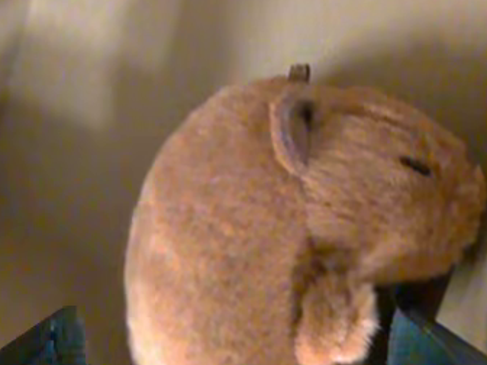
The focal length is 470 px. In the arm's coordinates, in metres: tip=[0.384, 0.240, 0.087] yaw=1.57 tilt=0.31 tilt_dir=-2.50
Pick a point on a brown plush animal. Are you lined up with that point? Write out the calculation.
Brown plush animal: pixel (313, 199)
Going straight down, the gripper lands at: (259, 287)
Error right in the image ≈ 0.012 m
Error up in the image ≈ 0.021 m
Image right, in the arm's axes = (cos(yaw), sin(yaw)) = (cos(1.57), sin(1.57)) = (0.001, 1.000)
Image up, in the arm's axes = (-sin(yaw), cos(yaw)) = (-1.000, 0.001)
Move = error right × image right + error up × image up = 0.012 × (0.001, 1.000) + 0.021 × (-1.000, 0.001) = (-0.021, 0.012) m
Goal = tip + move = (0.384, 0.240) + (-0.021, 0.012) = (0.363, 0.252) m
Length of the move = √((-0.021)² + 0.012²) = 0.024 m
Lined up (within 0.02 m)? 0.024 ≥ 0.02, so no
